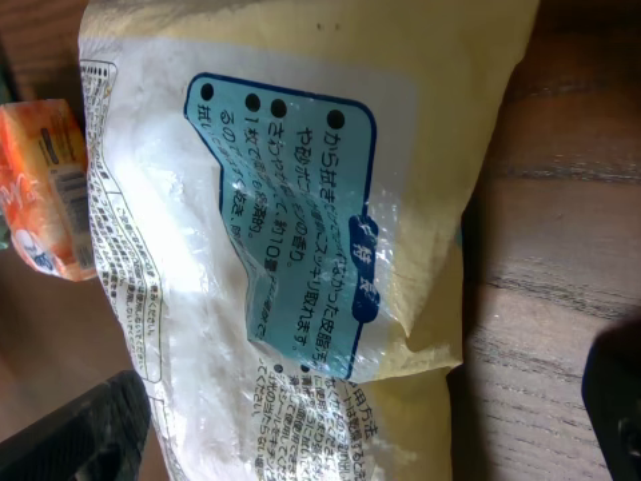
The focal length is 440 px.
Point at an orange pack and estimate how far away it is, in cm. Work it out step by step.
Pixel: (30, 140)
Edge pixels: (16, 103), (79, 279)
Size in the image = √((79 − 16)² + (279 − 103)²) = 187 px
Actual size ≈ 7.3 cm
Depth = focal length × actual size ÷ size in the image = 440 × 7.3 ÷ 187 = 17.2 cm
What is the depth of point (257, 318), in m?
0.09
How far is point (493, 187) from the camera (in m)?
0.10
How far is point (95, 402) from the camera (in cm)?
7.8
